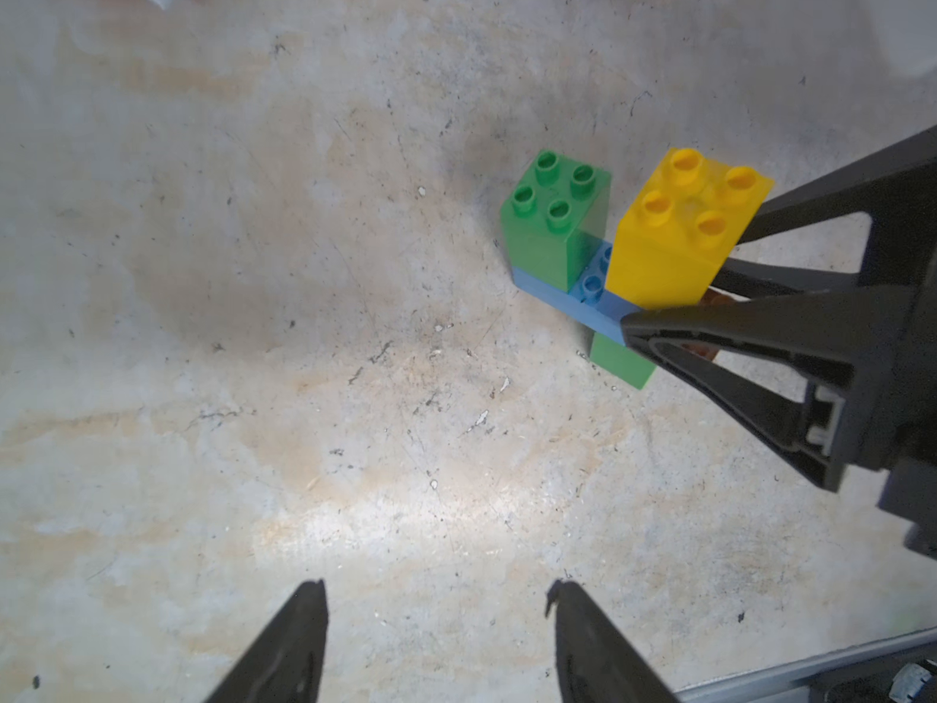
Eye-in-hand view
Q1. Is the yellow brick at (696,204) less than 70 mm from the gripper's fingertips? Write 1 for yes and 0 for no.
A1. 0

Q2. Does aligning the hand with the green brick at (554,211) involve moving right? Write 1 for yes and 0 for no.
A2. 1

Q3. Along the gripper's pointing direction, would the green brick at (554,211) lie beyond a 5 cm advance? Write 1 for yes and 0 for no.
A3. 1

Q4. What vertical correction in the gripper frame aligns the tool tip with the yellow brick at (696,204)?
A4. up 75 mm

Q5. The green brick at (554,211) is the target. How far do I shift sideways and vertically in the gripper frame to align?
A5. right 46 mm; up 69 mm

